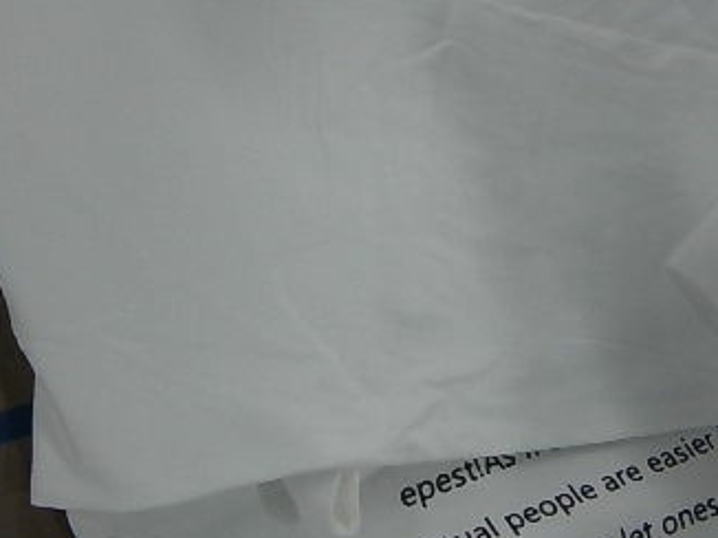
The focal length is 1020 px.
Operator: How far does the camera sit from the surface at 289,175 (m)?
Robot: 0.379 m.
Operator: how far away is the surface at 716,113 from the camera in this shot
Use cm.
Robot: 44.5 cm.
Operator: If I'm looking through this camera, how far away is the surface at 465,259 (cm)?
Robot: 39.3 cm.
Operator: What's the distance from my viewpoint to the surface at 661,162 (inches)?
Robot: 17.0 in.
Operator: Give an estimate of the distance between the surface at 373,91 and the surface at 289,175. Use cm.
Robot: 5.0 cm.
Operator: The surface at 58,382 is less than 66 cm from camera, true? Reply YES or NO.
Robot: YES.
